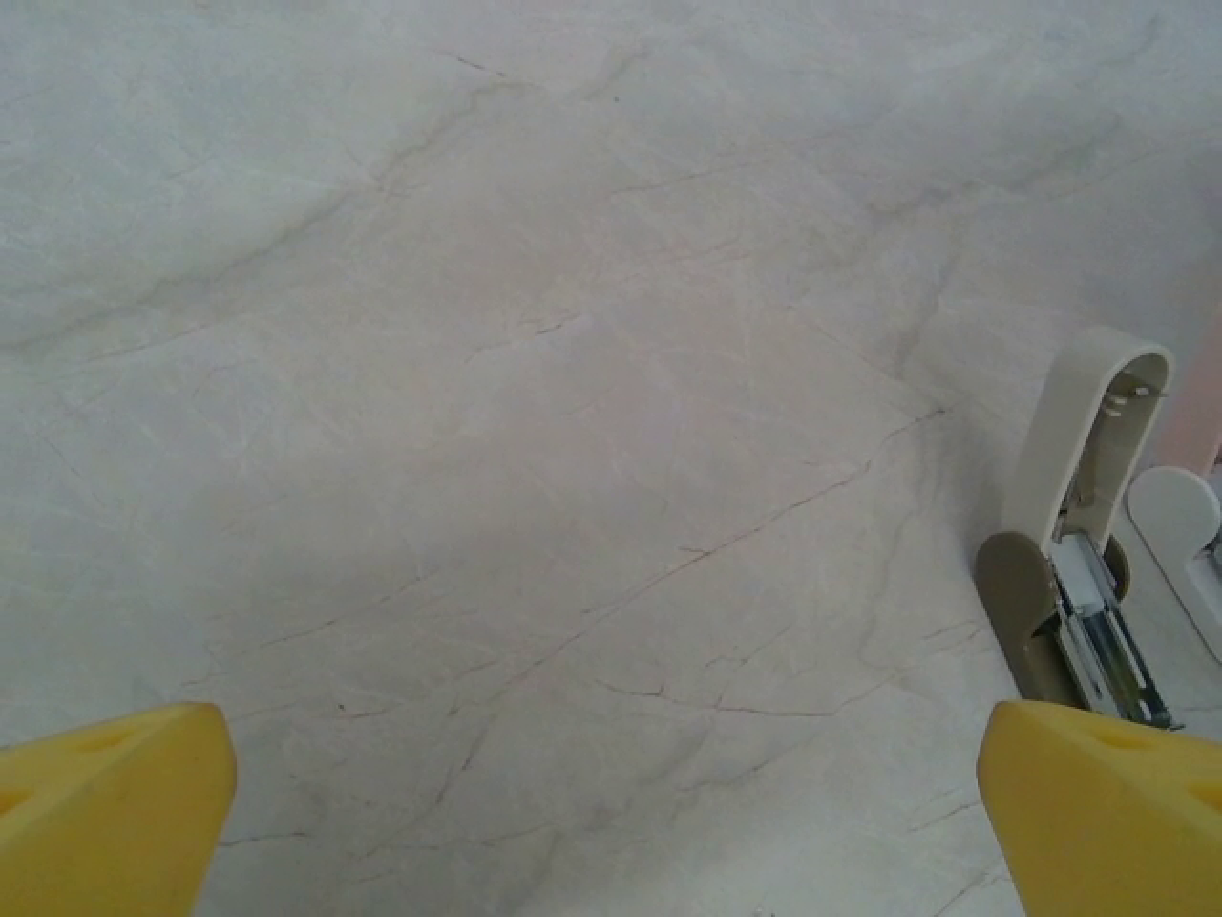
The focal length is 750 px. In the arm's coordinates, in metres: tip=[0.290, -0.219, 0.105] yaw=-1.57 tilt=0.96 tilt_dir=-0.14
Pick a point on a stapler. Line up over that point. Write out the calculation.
Stapler: at (1079, 554)
Where the gripper would land: (524, 797)
Offset right in the picture ≈ 0.142 m
Offset up in the picture ≈ 0.058 m
Picture right, in the arm's axes = (cos(yaw), sin(yaw)) = (cos(-1.57), sin(-1.57)) = (0.001, -1.000)
Picture up, in the arm's axes = (-sin(yaw), cos(yaw)) = (1.000, 0.001)
Move = offset right × picture right + offset up × picture up = 0.142 × (0.001, -1.000) + 0.058 × (1.000, 0.001) = (0.058, -0.142) m
New position = tip + move = (0.290, -0.219) + (0.058, -0.142) = (0.348, -0.361) m
Distance to move = √(0.058² + (-0.142)²) = 0.153 m
Lined up to begin with (within 0.02 m)? 0.153 ≥ 0.02, so no
